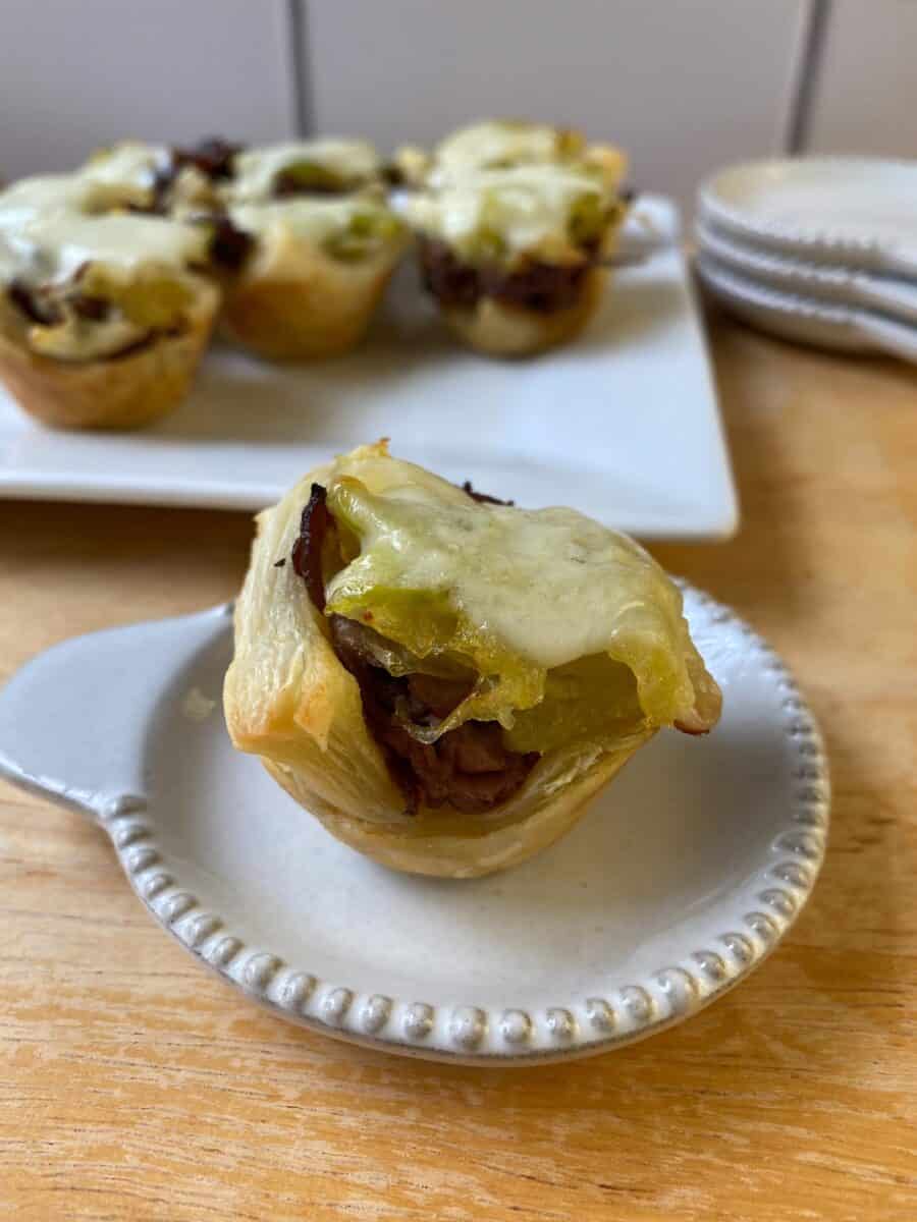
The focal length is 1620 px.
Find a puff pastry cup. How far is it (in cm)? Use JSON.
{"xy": [451, 662], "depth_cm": 22.8}
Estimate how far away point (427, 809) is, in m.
0.24
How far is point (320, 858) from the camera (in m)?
0.25
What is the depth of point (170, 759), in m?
0.26
